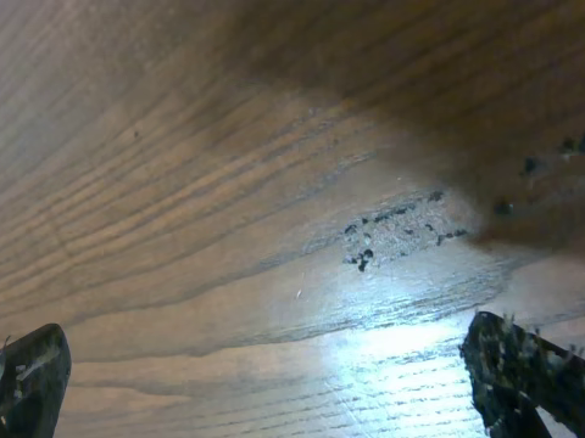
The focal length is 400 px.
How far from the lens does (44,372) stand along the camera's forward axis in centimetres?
8.1

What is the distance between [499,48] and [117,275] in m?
0.17

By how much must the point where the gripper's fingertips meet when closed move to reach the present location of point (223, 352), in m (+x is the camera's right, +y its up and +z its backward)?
(-0.020, -0.022, -0.070)

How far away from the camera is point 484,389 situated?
0.301 ft

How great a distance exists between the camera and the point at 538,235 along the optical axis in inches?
4.54

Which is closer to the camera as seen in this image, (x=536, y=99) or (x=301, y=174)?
(x=536, y=99)

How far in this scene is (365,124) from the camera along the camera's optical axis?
122 mm

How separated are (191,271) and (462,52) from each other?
0.12m

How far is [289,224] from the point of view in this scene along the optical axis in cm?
13.9

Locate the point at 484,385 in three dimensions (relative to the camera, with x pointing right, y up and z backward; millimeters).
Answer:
(42, -37, -91)

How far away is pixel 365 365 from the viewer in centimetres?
14.4

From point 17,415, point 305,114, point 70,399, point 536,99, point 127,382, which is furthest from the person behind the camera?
point 70,399

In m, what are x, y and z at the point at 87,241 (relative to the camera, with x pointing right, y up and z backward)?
(-0.095, -0.010, -0.175)

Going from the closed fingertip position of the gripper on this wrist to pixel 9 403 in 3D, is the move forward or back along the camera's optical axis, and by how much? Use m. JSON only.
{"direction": "back", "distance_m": 0.024}

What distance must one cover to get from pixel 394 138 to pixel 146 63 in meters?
0.09

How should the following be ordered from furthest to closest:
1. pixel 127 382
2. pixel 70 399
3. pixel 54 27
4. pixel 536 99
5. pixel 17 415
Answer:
pixel 70 399, pixel 127 382, pixel 54 27, pixel 536 99, pixel 17 415

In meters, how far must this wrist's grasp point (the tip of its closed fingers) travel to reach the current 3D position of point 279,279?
0.05

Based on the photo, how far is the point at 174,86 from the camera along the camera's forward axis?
13.9cm

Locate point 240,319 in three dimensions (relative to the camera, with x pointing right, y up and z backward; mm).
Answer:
(-21, -40, -157)

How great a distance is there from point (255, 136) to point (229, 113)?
0.48 inches

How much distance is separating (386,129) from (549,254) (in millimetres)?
57

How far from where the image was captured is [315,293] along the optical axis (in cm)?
14.3

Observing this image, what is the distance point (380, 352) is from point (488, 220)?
57 mm

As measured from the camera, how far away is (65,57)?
15.1 cm

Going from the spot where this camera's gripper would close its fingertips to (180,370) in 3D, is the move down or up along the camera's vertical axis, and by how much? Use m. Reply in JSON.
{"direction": "down", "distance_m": 0.035}

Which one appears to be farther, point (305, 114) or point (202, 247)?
point (202, 247)

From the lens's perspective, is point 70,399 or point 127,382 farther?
point 70,399
